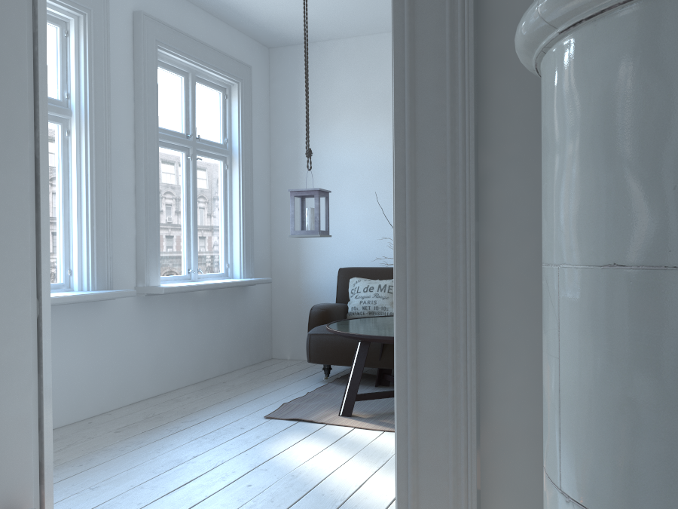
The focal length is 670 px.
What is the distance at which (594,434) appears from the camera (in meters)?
0.85

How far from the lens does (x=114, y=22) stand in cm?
419

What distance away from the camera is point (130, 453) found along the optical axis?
10.6 feet

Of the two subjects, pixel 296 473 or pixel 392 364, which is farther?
pixel 392 364

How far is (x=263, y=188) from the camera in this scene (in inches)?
234

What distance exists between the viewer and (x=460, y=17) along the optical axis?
1.36 metres

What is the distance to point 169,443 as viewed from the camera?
341 centimetres

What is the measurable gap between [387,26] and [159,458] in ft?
12.7

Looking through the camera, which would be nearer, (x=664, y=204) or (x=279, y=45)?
(x=664, y=204)

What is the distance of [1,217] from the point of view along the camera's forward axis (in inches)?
80.6

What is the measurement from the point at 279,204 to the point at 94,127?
7.59ft

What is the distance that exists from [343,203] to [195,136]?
4.67 feet

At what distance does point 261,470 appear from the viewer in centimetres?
295

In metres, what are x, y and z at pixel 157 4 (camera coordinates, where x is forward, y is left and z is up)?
(4.59, 1.24, 1.70)

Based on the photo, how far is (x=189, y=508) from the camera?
253 cm

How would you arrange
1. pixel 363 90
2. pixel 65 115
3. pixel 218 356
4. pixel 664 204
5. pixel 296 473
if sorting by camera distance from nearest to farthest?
pixel 664 204
pixel 296 473
pixel 65 115
pixel 218 356
pixel 363 90

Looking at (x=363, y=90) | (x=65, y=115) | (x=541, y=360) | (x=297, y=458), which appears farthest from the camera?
(x=363, y=90)

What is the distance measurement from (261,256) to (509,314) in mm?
4651

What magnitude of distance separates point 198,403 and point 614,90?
3.86 m

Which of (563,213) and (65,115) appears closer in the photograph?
(563,213)

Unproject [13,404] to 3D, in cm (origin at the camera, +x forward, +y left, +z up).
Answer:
(208, 101, -47)

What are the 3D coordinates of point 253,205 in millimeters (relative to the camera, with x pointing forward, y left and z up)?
(5650, 721, 413)

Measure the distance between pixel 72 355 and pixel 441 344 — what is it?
3.04m
